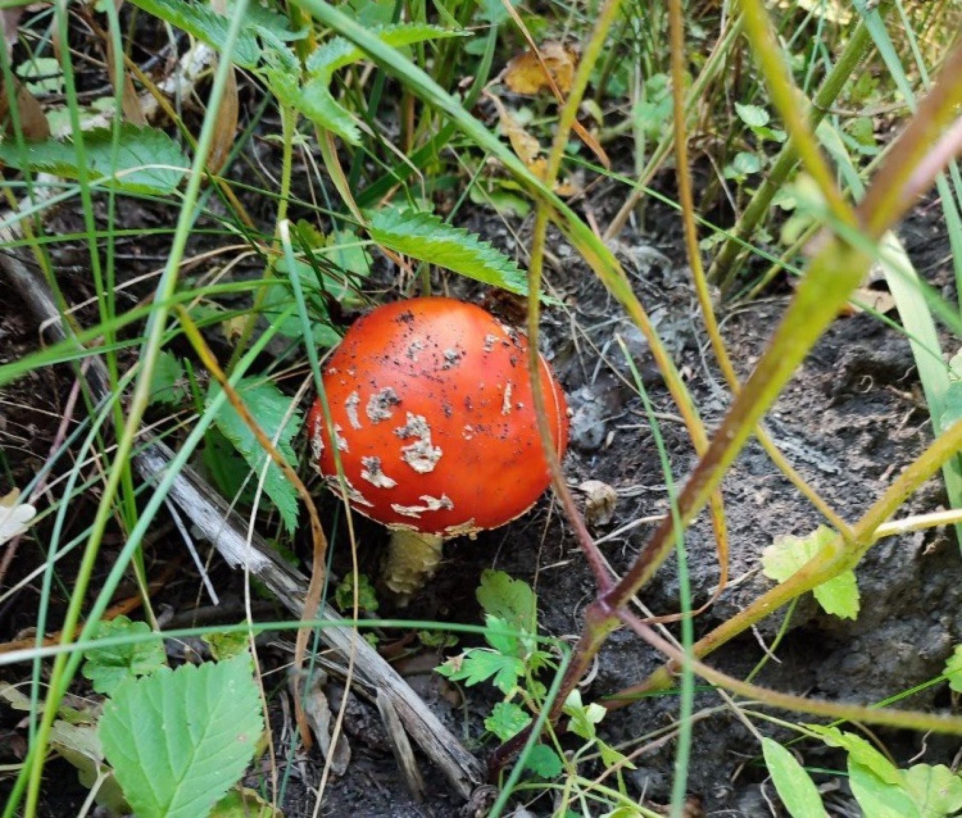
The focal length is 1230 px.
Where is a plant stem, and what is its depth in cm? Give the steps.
Location: (787, 161)
Endpoints: (714, 282), (866, 26)
Size in the image = √((866 - 714)² + (282 - 26)²) = 298 px
Physical size ≈ 11.3 cm
Depth = focal length × physical size / size in the image = 1230 × 11.3 / 298 = 46.6 cm
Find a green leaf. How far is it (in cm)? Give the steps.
Location: (324, 71)
Endpoints: (286, 104), (465, 33)
Size in the image = √((465 - 286)² + (104 - 33)²) = 193 px
Physical size ≈ 5.7 cm
Depth = focal length × physical size / size in the image = 1230 × 5.7 / 193 = 36.3 cm
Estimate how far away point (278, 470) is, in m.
0.416
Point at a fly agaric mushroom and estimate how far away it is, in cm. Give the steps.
Location: (434, 428)
Endpoints: (417, 589), (437, 298)
Size in the image = √((437 - 417)² + (589 - 298)²) = 292 px
Physical size ≈ 10.1 cm
Depth = focal length × physical size / size in the image = 1230 × 10.1 / 292 = 42.5 cm
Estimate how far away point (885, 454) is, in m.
0.456
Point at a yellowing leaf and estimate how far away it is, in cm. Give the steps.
Location: (800, 554)
Endpoints: (775, 540), (857, 607)
Size in the image = √((857 - 775)² + (607 - 540)²) = 106 px
Physical size ≈ 3.5 cm
Depth = focal length × physical size / size in the image = 1230 × 3.5 / 106 = 40.6 cm
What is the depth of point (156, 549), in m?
0.471
